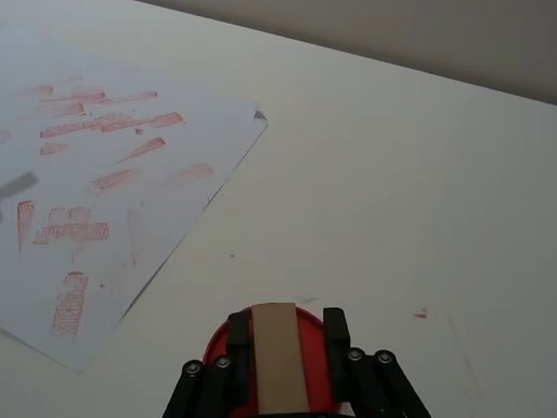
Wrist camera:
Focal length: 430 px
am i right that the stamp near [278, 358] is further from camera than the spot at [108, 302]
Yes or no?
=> no
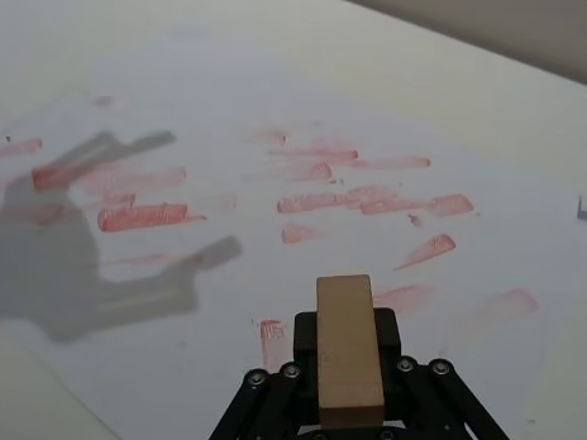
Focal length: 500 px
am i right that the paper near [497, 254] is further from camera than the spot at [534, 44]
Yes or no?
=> no
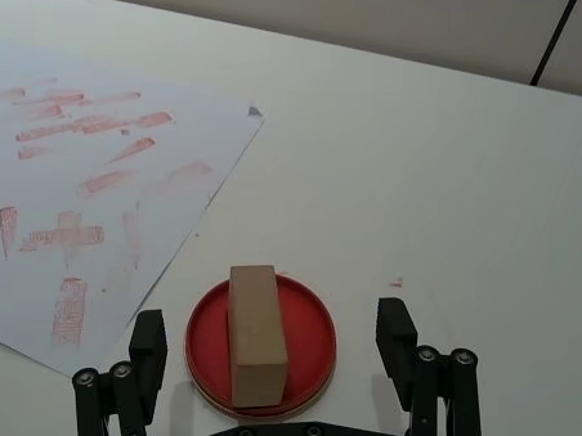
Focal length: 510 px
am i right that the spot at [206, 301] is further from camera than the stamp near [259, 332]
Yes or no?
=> yes
